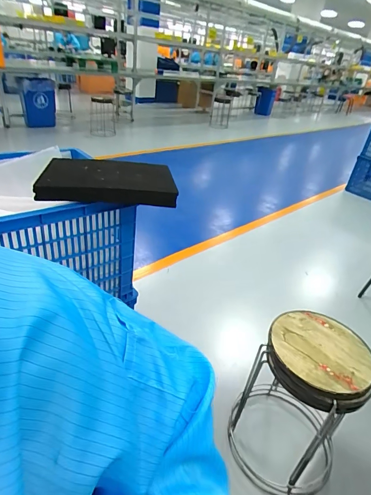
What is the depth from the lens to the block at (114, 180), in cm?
87.8
